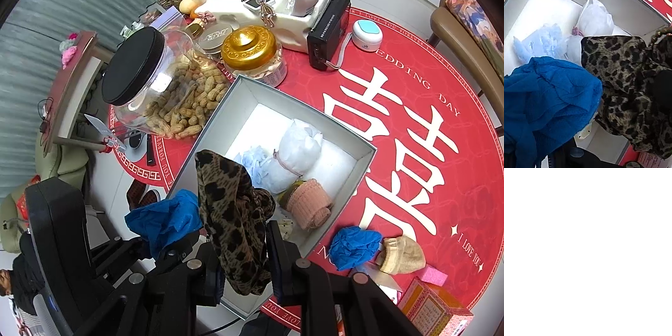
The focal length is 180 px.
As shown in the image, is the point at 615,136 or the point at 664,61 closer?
the point at 664,61

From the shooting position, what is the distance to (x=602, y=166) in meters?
0.076

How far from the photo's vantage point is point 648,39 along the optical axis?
28.5 centimetres

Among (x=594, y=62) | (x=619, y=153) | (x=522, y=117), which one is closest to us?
(x=522, y=117)

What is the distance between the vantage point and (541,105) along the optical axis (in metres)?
0.081

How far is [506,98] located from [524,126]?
16 millimetres

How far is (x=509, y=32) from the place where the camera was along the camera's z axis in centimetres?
25.5

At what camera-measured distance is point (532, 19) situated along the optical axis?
26.7cm

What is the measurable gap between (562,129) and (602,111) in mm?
39

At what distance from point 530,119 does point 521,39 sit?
0.215 metres

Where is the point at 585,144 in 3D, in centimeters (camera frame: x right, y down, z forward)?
(0.0, 9.9, 29.0)

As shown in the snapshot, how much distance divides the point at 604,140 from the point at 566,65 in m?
0.188

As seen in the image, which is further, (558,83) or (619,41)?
(619,41)

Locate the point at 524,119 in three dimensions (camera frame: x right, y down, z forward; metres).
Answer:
(-0.027, 0.016, 0.077)

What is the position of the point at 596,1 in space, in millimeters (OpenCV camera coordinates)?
(18, -119, 250)

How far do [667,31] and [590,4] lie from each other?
0.553 ft

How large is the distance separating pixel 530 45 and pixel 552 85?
0.533ft

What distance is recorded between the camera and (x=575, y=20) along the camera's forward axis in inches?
11.40

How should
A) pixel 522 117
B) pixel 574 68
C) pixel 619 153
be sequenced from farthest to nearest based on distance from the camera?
pixel 619 153, pixel 574 68, pixel 522 117

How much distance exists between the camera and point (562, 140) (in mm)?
82

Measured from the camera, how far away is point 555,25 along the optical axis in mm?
243

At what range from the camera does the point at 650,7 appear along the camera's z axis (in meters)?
0.224

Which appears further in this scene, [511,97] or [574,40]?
[574,40]
